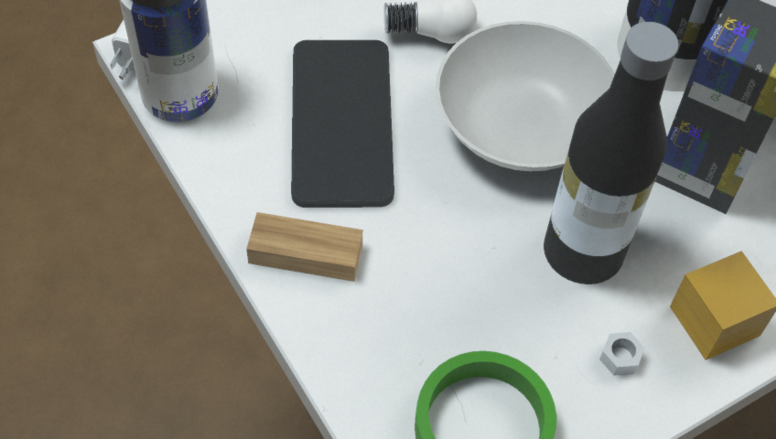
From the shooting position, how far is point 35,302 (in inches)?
70.00

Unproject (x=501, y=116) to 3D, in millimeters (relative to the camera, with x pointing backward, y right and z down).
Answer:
(-950, 89, -81)

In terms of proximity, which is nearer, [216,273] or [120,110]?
[216,273]

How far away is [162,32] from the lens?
0.85 metres

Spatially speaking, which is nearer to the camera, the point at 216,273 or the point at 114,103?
the point at 216,273

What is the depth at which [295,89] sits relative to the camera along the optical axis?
0.95m

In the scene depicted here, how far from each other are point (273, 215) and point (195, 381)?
0.90 meters

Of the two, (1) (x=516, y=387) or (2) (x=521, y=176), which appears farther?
(2) (x=521, y=176)

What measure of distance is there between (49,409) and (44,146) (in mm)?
456

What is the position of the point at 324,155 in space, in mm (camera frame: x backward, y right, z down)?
(-918, -48, -48)

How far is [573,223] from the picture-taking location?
822 millimetres

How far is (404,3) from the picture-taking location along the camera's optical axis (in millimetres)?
976

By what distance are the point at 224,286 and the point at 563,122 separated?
95.2 centimetres

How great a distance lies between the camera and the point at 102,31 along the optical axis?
6.763 feet

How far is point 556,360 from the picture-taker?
2.760 feet

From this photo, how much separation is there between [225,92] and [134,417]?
849 millimetres

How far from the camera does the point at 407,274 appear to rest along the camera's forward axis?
0.87 meters

